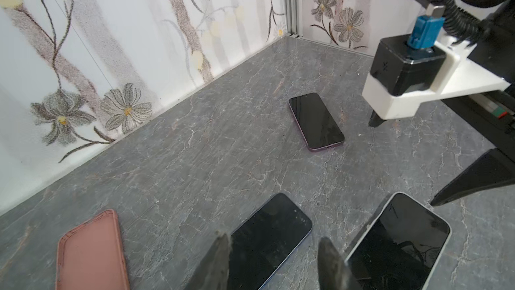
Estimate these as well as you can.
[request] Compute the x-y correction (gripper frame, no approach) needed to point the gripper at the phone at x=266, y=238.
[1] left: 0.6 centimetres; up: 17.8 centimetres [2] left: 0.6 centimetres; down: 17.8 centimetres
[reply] 2
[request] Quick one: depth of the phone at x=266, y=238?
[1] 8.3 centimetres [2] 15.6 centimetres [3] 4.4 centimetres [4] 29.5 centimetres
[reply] 4
